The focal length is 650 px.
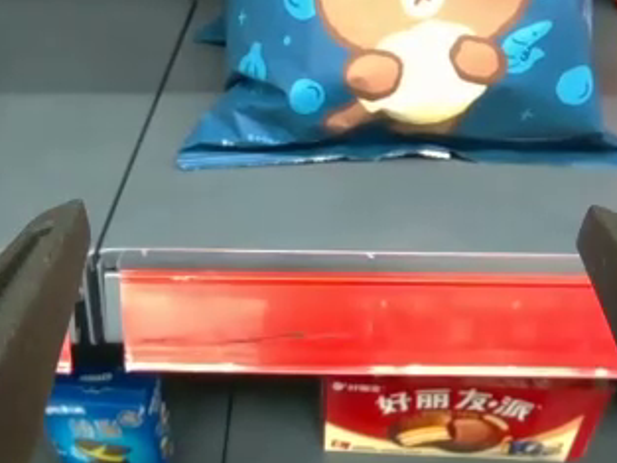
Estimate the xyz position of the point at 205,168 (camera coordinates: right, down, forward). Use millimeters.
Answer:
(-45, -28, 281)

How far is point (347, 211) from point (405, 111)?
52 mm

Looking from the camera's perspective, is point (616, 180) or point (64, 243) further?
point (616, 180)

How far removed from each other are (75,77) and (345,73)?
0.163m

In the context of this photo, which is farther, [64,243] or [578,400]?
[578,400]

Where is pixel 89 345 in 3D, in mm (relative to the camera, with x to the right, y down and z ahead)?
(-88, 46, 255)

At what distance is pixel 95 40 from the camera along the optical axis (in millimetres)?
381

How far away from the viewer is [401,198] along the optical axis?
26.6 centimetres

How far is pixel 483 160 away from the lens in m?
0.287

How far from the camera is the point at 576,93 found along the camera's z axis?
0.274m

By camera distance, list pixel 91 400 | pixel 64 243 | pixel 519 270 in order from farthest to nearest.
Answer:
1. pixel 91 400
2. pixel 519 270
3. pixel 64 243

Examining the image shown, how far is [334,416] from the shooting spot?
0.595m

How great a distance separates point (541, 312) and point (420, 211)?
59 millimetres

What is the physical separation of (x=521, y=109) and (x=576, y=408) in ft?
1.285

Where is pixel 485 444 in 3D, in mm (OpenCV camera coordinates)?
(168, 202, 608)

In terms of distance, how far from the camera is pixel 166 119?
313 mm

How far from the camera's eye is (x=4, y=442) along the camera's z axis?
8.2 centimetres

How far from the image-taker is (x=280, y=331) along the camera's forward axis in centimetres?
24.7

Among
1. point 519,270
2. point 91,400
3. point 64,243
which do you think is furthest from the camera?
point 91,400

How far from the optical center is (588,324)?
9.53 inches

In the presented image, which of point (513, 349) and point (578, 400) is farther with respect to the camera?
point (578, 400)

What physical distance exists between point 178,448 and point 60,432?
11.8cm

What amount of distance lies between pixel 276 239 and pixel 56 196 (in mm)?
99
